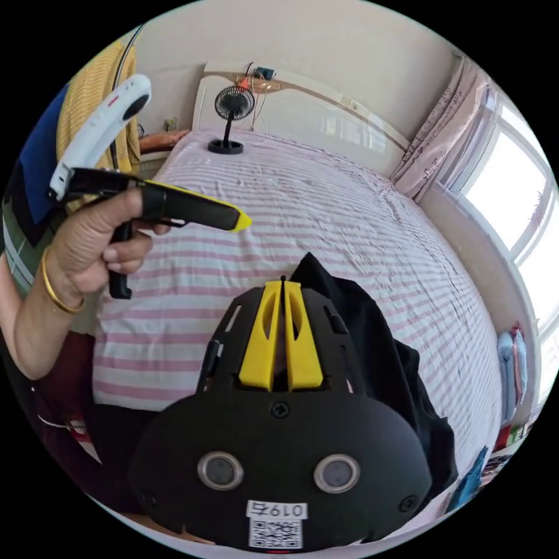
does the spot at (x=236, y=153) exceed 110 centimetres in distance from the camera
no
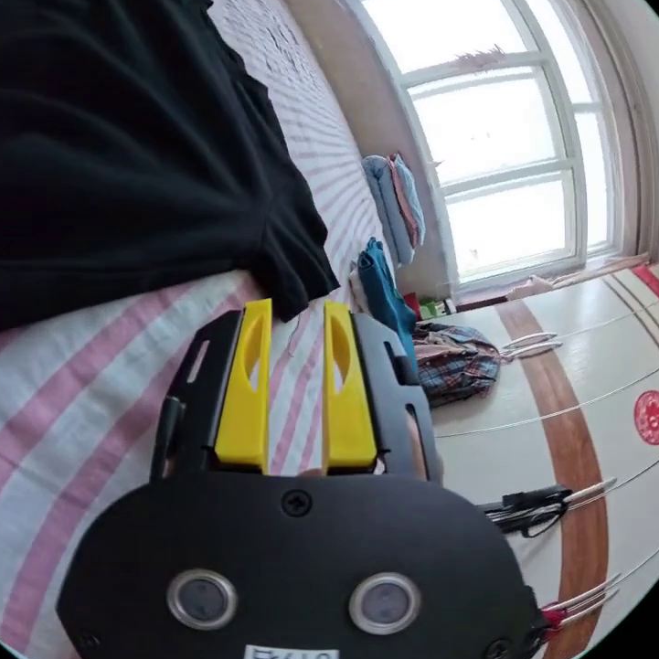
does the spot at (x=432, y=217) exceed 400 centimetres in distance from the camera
no
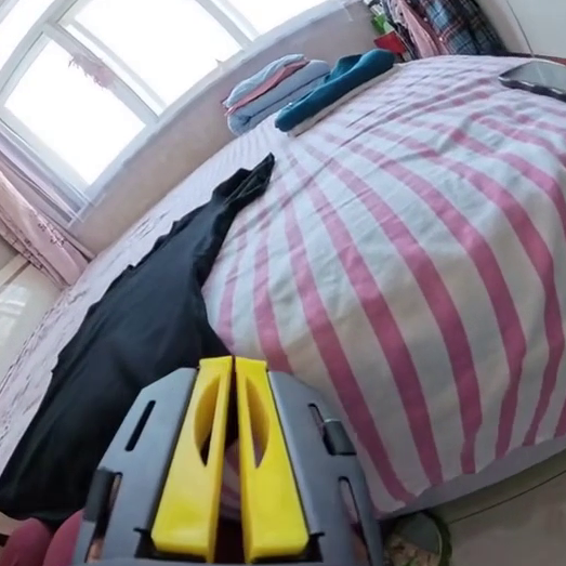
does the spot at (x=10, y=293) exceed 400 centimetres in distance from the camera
no
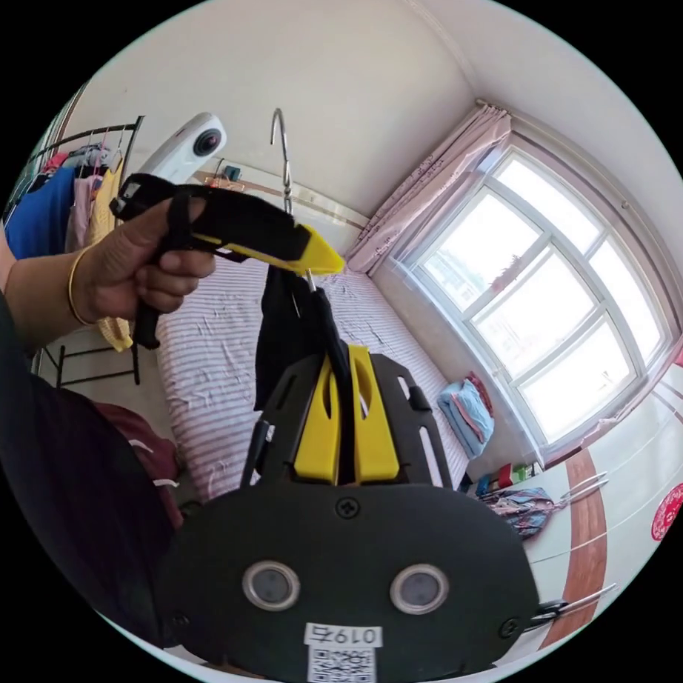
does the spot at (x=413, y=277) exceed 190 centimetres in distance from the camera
yes
